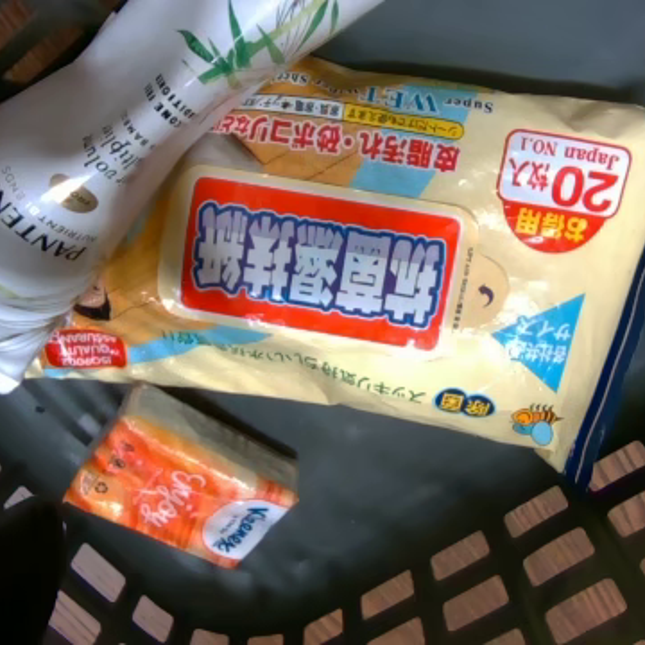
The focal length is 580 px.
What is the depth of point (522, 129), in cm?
16.6
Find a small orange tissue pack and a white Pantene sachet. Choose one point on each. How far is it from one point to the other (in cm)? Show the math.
Small orange tissue pack: at (181, 488), depth ≈ 21.4 cm
White Pantene sachet: at (54, 163), depth ≈ 13.8 cm
Difference in the image plane ≈ 9.9 cm
Depth difference = 21.4 - 13.8 = 7.6 cm
Distance = √(difference in the image plane² + depth difference²) = √(9.9² + 7.6²) = 12.5 cm
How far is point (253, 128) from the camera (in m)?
0.175
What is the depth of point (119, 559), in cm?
7.5
